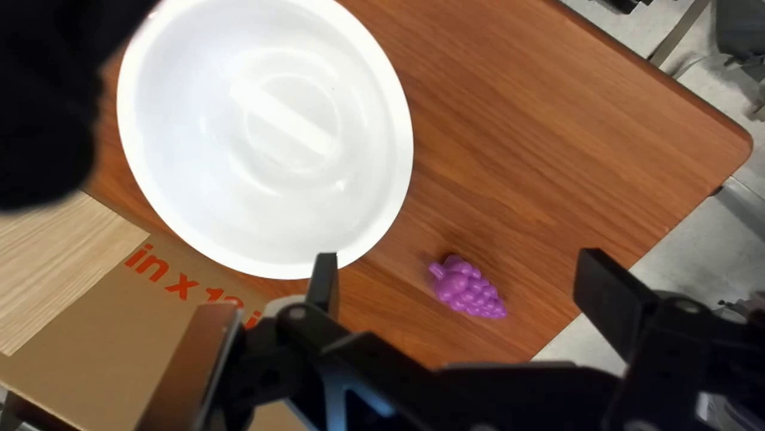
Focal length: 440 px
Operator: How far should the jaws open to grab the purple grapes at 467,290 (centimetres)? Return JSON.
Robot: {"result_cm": 3.9}
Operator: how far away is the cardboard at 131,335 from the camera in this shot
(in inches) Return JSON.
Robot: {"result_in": 14.4}
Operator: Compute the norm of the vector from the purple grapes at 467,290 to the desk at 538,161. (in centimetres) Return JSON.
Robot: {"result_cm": 11.8}
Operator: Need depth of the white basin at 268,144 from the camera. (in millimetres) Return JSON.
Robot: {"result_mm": 369}
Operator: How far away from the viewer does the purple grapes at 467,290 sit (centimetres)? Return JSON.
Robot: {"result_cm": 36.5}
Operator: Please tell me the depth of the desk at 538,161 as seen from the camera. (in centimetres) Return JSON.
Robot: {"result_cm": 33.9}
